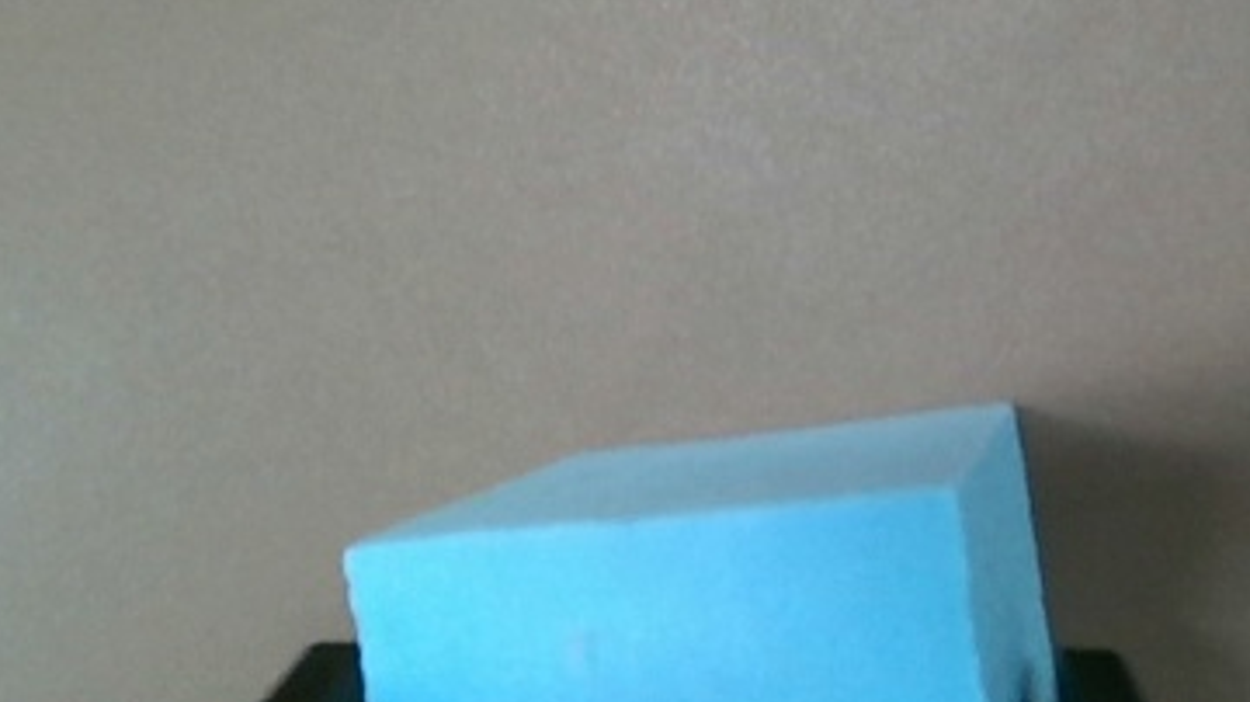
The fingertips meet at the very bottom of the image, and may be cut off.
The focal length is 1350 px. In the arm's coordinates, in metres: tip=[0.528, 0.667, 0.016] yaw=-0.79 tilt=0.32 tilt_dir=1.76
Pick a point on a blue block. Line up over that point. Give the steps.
Blue block: pixel (703, 682)
Going straight down, the gripper lands at: (726, 693)
Gap right in the picture ≈ 0.012 m
Gap up in the picture ≈ 0.013 m
Picture right, in the arm's axes = (cos(yaw), sin(yaw)) = (cos(-0.79), sin(-0.79)) = (0.704, -0.710)
Picture up, in the arm's axes = (-sin(yaw), cos(yaw)) = (0.710, 0.704)
Move = gap right × picture right + gap up × picture up = 0.012 × (0.704, -0.710) + 0.013 × (0.710, 0.704) = (0.018, 0.001) m
Target = tip + move = (0.528, 0.667) + (0.018, 0.001) = (0.546, 0.668) m
Length of the move = √(0.018² + 0.001²) = 0.018 m
Lined up before moving (within 0.02 m)? 0.018 < 0.02, so yes
